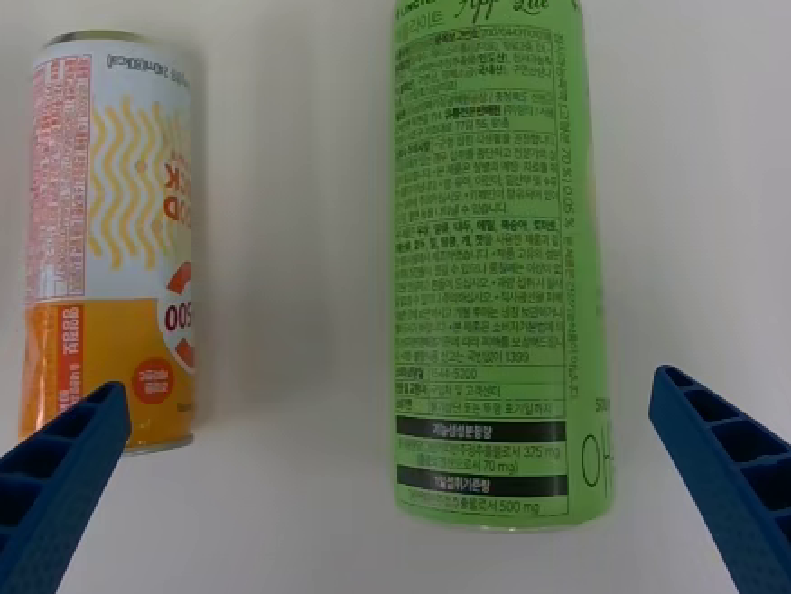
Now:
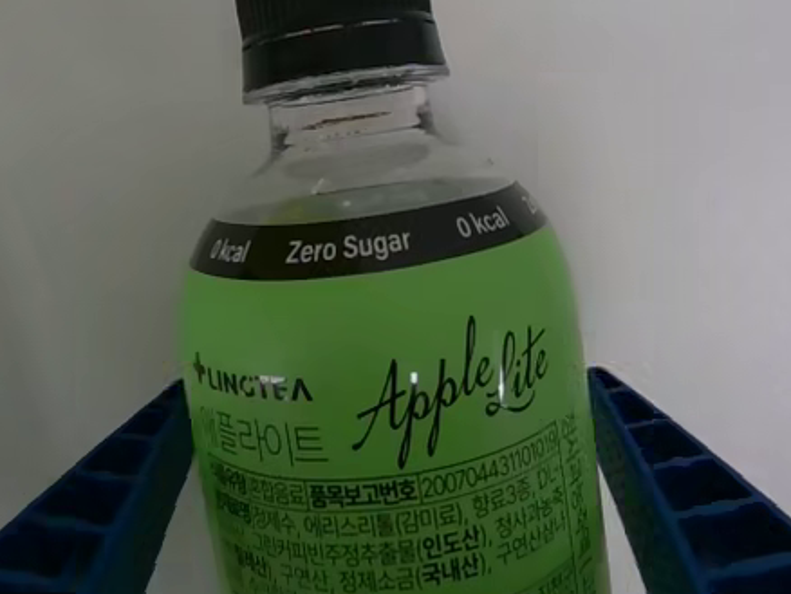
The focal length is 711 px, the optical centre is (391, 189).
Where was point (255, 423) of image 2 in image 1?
[417, 18]
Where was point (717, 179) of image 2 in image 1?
[725, 46]
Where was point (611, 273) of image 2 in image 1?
[646, 92]
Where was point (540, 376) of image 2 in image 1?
[543, 7]
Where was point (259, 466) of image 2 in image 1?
[415, 36]
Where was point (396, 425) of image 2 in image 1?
[473, 6]
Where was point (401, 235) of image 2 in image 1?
out of view
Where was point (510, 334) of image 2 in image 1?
out of view
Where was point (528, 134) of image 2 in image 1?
[595, 8]
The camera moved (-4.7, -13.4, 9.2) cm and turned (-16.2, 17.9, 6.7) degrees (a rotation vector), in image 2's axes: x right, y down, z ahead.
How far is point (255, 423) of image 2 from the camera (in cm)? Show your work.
Same point in image 1: (417, 18)
Lens distortion: small
With the camera's turn undone = (417, 18) rotated by (16.2, -17.9, -6.7) degrees = (140, -220)
Parallax in y = -220 - 423 = -643 px
Pixels from centre = -220 - 189 = -409 px
Depth = (focal length * move down - pixels from centre * move ahead) / parallax = (711 * (-13.4) - (-409) * 9.2) / (-643) = (-9527.4 - (-3762.8)) / (-643) = -5764.6 / (-643) = 9.0 cm
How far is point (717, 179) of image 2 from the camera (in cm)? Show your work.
Same point in image 1: (725, 46)
Lens distortion: small
With the camera's turn undone = (725, 46) rotated by (16.2, -17.9, -6.7) degrees = (471, -186)
Parallax in y = -186 - 179 = -365 px
Pixels from centre = -186 - 189 = -375 px
Depth = (focal length * move down - pixels from centre * move ahead) / parallax = (711 * (-13.4) - (-375) * 9.2) / (-365) = (-9527.4 - (-3450)) / (-365) = -6077.4 / (-365) = 16.7 cm
